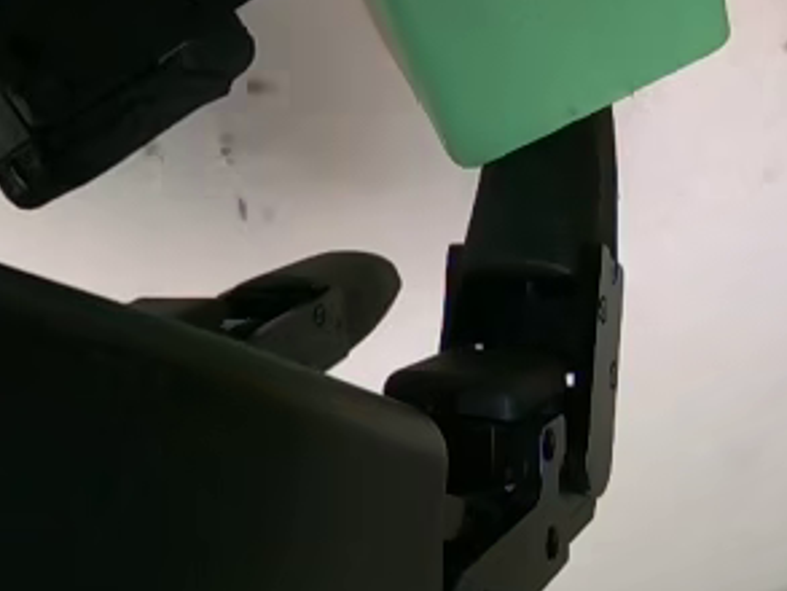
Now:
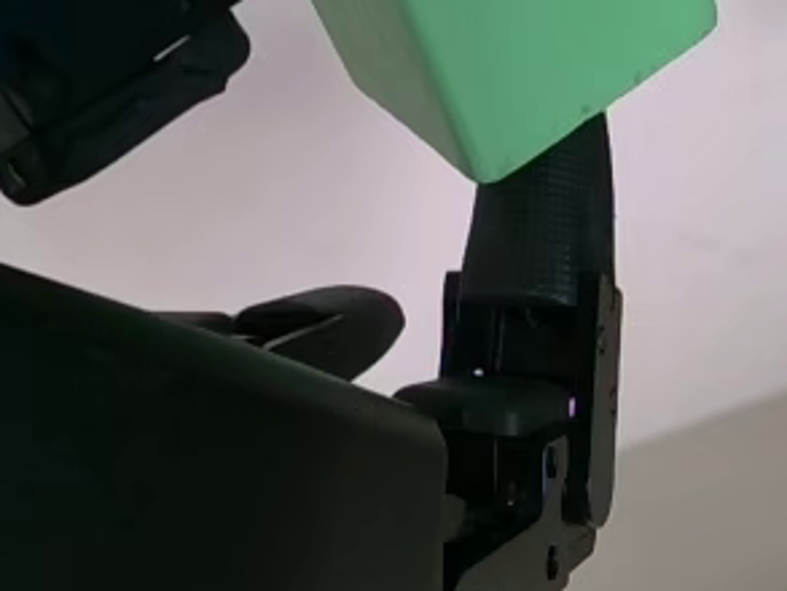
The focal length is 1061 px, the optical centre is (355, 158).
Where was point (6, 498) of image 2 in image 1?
on the gripper
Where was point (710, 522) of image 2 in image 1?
out of view
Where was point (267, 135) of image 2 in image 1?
[712, 347]
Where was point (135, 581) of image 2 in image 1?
on the gripper
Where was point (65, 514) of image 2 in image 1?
on the gripper
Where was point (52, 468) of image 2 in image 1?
on the gripper
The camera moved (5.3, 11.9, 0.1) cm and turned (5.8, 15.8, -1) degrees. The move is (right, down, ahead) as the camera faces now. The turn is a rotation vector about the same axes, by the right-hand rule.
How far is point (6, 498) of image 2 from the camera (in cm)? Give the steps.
In image 1: it moves with the camera, so can't triangulate
Estimated depth ≈ 6.1 cm
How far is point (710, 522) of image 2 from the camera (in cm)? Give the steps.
In image 1: out of view, so can't triangulate
Estimated depth ≈ 87.5 cm
